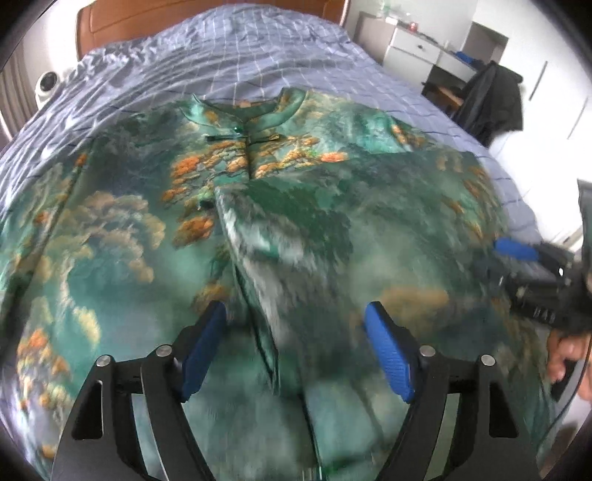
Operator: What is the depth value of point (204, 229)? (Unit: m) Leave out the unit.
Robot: 0.154
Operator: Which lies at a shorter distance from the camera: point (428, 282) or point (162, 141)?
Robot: point (428, 282)
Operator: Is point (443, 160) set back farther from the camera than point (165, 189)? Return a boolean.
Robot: true
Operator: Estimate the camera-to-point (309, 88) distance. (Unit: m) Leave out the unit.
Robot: 0.356
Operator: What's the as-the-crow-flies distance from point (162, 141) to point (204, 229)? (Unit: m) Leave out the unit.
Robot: 0.128
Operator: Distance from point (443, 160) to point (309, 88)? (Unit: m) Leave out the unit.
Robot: 0.289
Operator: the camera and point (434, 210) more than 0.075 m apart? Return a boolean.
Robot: true
